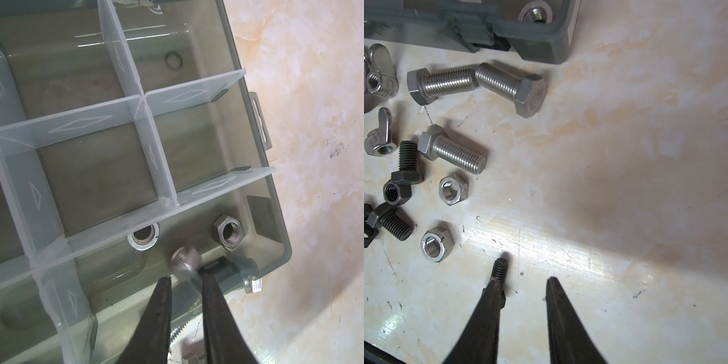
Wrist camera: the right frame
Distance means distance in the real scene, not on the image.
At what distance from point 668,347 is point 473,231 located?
0.158 meters

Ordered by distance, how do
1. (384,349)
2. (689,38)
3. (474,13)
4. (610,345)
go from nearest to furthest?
(474,13) → (689,38) → (610,345) → (384,349)

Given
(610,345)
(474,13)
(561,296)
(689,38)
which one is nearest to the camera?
(561,296)

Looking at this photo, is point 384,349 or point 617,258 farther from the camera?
point 384,349

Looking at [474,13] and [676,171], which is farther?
[676,171]

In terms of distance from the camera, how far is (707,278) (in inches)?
5.54

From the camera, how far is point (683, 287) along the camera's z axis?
0.144m

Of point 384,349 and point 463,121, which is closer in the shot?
point 463,121

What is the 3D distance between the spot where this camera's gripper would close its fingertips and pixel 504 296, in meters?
0.081

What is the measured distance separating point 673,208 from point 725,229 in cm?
2.9

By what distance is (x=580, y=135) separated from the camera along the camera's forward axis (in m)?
0.147

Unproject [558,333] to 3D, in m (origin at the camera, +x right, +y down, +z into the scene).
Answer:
(0.004, 0.047, 0.069)

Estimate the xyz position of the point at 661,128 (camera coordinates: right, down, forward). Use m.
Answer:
(0.073, -0.032, 0.138)

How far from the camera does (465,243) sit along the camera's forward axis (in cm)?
17.1

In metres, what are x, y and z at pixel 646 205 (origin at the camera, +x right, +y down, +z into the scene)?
(0.065, 0.015, 0.144)

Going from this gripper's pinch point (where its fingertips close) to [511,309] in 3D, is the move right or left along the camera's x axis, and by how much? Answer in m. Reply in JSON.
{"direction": "left", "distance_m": 0.019}

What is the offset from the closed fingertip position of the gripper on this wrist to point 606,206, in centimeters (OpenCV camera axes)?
(5.1, -3.3, 5.2)

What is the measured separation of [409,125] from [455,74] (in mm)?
69

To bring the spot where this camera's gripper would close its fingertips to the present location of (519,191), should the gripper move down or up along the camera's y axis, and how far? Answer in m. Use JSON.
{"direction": "up", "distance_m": 0.042}

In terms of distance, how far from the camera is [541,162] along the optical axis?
154 mm

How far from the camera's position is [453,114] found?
16.4 centimetres

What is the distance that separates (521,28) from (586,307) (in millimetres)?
174

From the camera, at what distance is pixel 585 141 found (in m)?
0.147

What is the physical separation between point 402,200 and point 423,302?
94 mm

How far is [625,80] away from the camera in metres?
0.139

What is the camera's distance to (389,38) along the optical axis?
0.161 m

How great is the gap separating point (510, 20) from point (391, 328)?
10.82 inches
